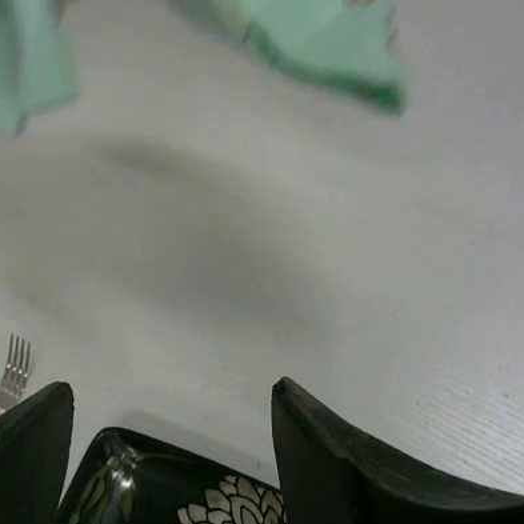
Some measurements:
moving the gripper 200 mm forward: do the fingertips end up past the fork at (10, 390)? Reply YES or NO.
YES

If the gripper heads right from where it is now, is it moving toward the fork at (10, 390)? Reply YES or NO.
NO

